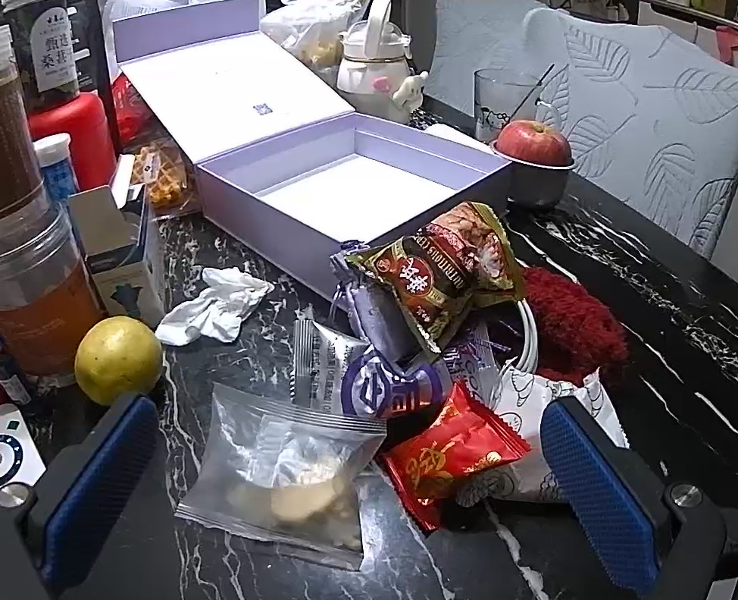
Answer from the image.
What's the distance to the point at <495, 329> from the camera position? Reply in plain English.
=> The scene depth at the point at <495, 329> is 10.8 inches.
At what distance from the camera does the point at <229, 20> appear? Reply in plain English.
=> The picture puts the point at <229, 20> at a depth of 21.1 inches.
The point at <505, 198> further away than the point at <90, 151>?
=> yes
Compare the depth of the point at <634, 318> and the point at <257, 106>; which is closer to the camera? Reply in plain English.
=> Looking at the point at <634, 318> and the point at <257, 106>, what sits nearer the lens is the point at <634, 318>.
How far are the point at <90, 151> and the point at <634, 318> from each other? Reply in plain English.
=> From the point at <90, 151> to the point at <634, 318> it is 18.4 inches.
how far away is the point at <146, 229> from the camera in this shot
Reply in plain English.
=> The point at <146, 229> has a depth from the camera of 12.5 inches.
